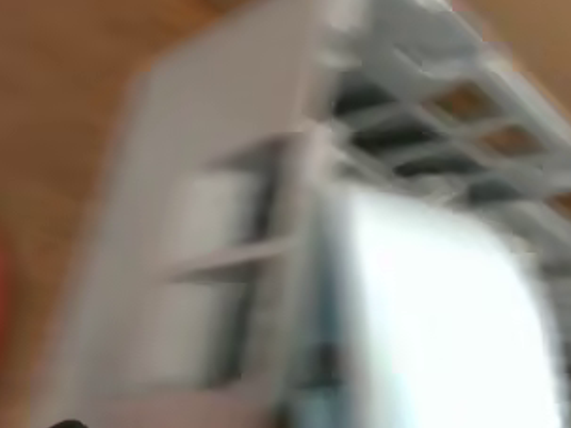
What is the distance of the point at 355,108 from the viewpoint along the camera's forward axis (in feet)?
0.793

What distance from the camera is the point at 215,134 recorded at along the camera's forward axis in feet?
0.546

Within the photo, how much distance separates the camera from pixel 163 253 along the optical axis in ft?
0.537

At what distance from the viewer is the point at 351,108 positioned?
0.242 metres

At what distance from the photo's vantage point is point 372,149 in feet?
0.877

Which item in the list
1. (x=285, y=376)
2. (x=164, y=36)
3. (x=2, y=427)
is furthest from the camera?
(x=164, y=36)

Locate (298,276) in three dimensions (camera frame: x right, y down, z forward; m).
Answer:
(0.003, 0.013, 0.130)

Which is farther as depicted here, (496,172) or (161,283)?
(496,172)

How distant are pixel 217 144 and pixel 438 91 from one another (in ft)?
0.336

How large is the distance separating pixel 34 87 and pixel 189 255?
0.092 meters

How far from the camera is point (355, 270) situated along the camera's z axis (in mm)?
128

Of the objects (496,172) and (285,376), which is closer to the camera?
(285,376)

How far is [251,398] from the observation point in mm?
123

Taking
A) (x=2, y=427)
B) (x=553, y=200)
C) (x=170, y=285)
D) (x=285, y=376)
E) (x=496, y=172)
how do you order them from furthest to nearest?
(x=553, y=200) → (x=496, y=172) → (x=2, y=427) → (x=170, y=285) → (x=285, y=376)

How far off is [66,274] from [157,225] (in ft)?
0.160

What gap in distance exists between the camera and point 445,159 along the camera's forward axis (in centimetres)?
26.5

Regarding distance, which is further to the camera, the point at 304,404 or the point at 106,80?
the point at 106,80

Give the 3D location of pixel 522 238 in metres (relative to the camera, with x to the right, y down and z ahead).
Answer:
(0.125, 0.013, 0.307)

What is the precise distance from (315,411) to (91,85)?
14.5cm

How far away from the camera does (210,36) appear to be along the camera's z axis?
0.638 ft

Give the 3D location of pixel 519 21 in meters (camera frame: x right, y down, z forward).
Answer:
(0.090, -0.074, 0.225)

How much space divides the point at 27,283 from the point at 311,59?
110 millimetres
